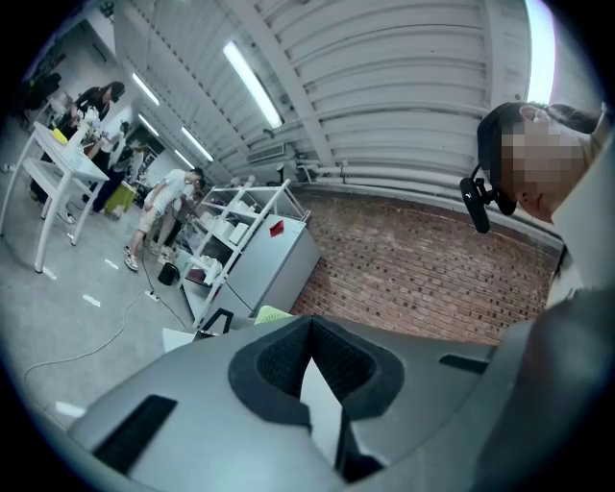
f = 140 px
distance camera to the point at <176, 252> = 1.69 metres
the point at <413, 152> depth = 1.34 metres
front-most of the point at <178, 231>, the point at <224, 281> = the point at <224, 281>
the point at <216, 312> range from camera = 0.83 metres
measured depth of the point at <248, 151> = 2.80 metres
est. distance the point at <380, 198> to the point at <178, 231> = 3.94 metres
